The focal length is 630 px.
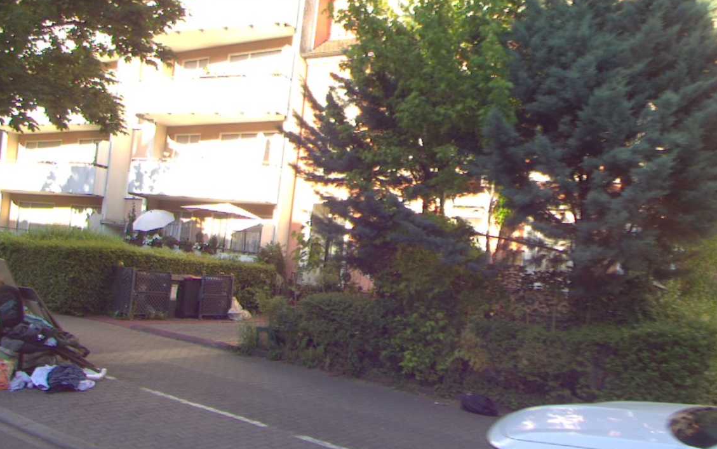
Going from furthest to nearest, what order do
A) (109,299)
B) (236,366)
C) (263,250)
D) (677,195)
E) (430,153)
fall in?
(263,250), (109,299), (236,366), (430,153), (677,195)

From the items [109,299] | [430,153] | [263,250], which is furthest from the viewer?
[263,250]

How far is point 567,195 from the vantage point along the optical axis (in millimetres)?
7351

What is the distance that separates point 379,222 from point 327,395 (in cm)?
240

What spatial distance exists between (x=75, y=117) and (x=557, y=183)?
22.6 ft

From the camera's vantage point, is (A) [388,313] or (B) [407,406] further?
(A) [388,313]

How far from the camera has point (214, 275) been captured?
17.2 meters

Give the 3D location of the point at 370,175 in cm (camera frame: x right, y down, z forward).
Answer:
(18, -68, 925)

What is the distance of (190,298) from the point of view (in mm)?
15925

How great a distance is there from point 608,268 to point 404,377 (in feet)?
10.9

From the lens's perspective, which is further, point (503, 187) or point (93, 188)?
point (93, 188)

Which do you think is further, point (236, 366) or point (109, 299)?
point (109, 299)

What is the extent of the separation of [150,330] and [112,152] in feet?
49.2

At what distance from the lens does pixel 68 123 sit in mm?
8963

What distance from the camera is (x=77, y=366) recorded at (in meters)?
7.47

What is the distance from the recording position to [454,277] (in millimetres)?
8944

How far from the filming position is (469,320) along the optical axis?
9144mm

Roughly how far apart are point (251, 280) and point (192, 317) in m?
2.64

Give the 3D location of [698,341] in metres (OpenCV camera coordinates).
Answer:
(3.89, 1.28, 6.91)

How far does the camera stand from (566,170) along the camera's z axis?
24.3 feet

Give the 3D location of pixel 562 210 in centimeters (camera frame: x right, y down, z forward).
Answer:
(246, -16, 750)

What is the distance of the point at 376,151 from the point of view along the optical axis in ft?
30.5

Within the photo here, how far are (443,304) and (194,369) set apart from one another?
376 cm
